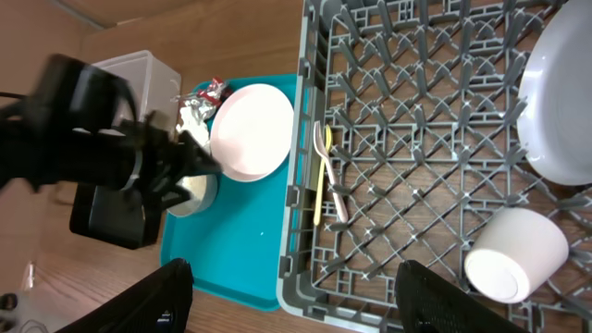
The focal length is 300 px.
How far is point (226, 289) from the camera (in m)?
0.541
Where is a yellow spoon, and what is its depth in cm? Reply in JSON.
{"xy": [327, 129], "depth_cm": 48.1}
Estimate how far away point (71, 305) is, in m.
0.735
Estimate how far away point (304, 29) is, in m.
0.448
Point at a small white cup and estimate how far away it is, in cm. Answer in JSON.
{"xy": [519, 252], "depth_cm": 28.0}
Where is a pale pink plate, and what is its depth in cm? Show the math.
Position in the image: (252, 129)
Edge pixels: (252, 85), (252, 180)
Size in the image = 180 - 85 = 95 px
Physical size: about 18.4 cm
Distance from the camera = focal length * physical size / size in the image = 300 * 18.4 / 95 = 58.1 cm
